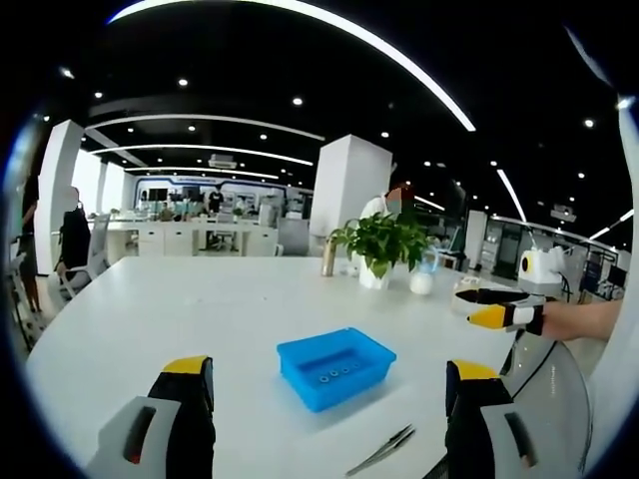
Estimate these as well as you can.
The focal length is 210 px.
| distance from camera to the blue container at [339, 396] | 0.26 metres |
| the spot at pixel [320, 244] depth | 2.93 metres |
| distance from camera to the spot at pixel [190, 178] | 4.46 metres |
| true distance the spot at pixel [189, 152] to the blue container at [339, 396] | 5.93 metres |
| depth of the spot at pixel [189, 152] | 3.91 metres |
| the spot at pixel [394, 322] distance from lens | 0.57 metres |
